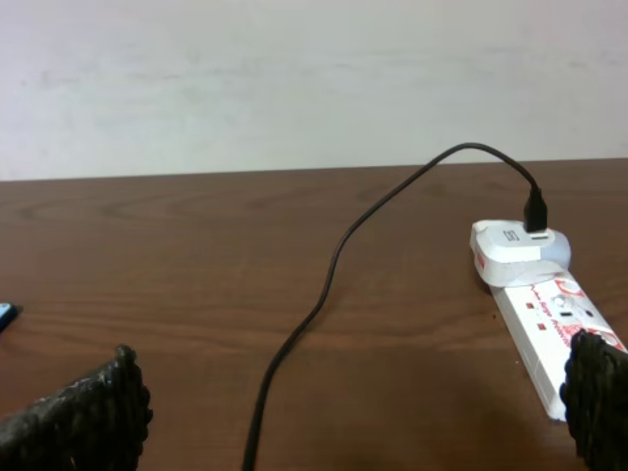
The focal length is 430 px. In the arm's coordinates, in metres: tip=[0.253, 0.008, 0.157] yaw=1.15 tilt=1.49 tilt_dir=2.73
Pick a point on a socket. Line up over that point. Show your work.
Socket: pixel (551, 321)
Where the gripper would land: below the picture
Error right in the picture ~ 0.139 m
Error up in the picture ~ 0.169 m
Picture right, in the arm's axes = (cos(yaw), sin(yaw)) = (cos(1.15), sin(1.15)) = (0.408, 0.913)
Picture up, in the arm's axes = (-sin(yaw), cos(yaw)) = (-0.913, 0.408)
Move = error right * picture right + error up * picture up = 0.139 * (0.408, 0.913) + 0.169 * (-0.913, 0.408) = (-0.098, 0.196) m
Target = tip + move = (0.253, 0.008) + (-0.098, 0.196) = (0.155, 0.204) m
Distance to move = sqrt((-0.098)**2 + 0.196**2) = 0.219 m
Lined up to begin with (within 0.02 m)? 0.219 >= 0.02, so no
